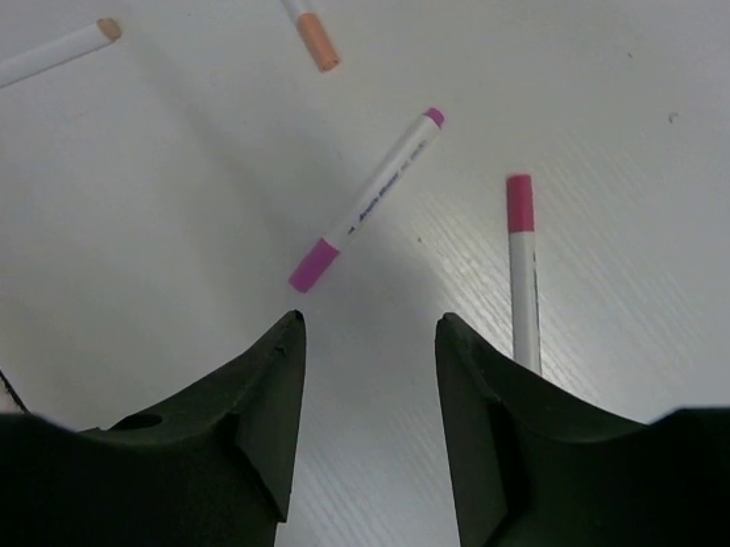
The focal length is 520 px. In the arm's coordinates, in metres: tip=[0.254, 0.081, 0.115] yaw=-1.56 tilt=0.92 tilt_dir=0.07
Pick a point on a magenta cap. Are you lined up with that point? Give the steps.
Magenta cap: pixel (319, 259)
Where the gripper would land if lowered straight down: (392, 306)
Offset right in the picture: about -0.039 m
Offset up in the picture: about 0.026 m
Picture right, in the arm's axes = (cos(yaw), sin(yaw)) = (cos(-1.56), sin(-1.56)) = (0.011, -1.000)
Picture up, in the arm's axes = (-sin(yaw), cos(yaw)) = (1.000, 0.011)
Move = offset right * picture right + offset up * picture up = -0.039 * (0.011, -1.000) + 0.026 * (1.000, 0.011) = (0.026, 0.039) m
New position = tip + move = (0.254, 0.081) + (0.026, 0.039) = (0.280, 0.120) m
Length of the move = sqrt(0.026^2 + 0.039^2) = 0.047 m
Lined up (within 0.02 m)? 0.047 >= 0.02, so no
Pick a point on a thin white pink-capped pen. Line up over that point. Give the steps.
Thin white pink-capped pen: pixel (518, 185)
Where the gripper would land if lowered straight down: (392, 306)
Offset right in the picture: about 0.067 m
Offset up in the picture: about 0.063 m
Picture right, in the arm's axes = (cos(yaw), sin(yaw)) = (cos(-1.56), sin(-1.56)) = (0.011, -1.000)
Picture up, in the arm's axes = (-sin(yaw), cos(yaw)) = (1.000, 0.011)
Move = offset right * picture right + offset up * picture up = 0.067 * (0.011, -1.000) + 0.063 * (1.000, 0.011) = (0.064, -0.066) m
New position = tip + move = (0.254, 0.081) + (0.064, -0.066) = (0.318, 0.015) m
Length of the move = sqrt(0.064^2 + (-0.066)^2) = 0.092 m
Lined up before the move (within 0.02 m)? 0.092 >= 0.02, so no
